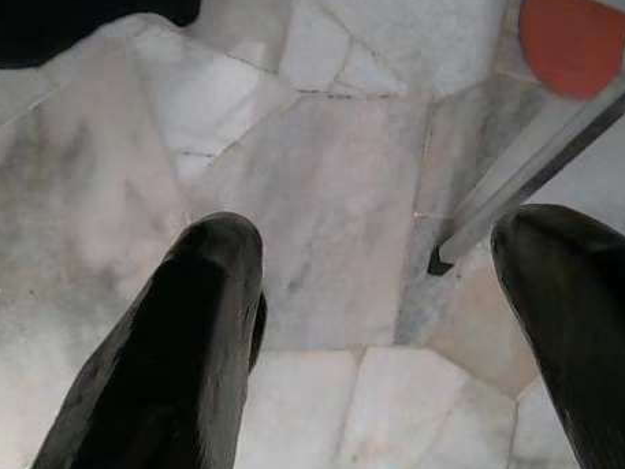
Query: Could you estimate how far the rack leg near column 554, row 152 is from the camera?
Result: 20.0 inches
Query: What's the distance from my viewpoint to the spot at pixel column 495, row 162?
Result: 28.5 inches
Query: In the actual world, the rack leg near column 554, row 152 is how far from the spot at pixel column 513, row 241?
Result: 18.0 inches
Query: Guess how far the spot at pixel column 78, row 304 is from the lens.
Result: 24.6 inches
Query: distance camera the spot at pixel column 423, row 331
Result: 28.3 inches
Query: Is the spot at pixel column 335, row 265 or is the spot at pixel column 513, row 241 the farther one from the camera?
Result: the spot at pixel column 335, row 265
